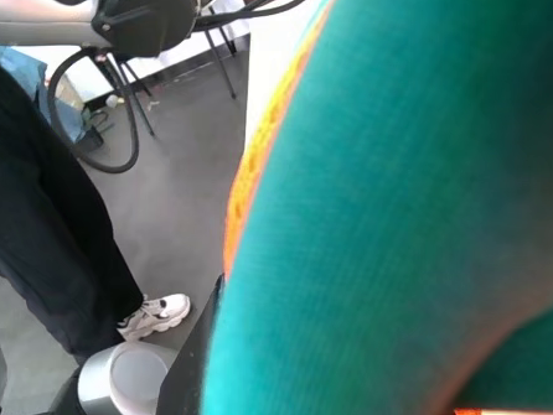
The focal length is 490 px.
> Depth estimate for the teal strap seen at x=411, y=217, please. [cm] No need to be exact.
5
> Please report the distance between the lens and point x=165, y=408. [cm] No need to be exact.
6
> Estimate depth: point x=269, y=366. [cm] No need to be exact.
5
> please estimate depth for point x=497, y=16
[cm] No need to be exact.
4
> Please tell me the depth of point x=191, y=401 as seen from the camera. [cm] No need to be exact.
6
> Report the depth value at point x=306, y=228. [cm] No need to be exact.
5
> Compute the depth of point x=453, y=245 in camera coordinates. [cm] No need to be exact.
5
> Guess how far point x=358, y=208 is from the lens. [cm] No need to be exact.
5
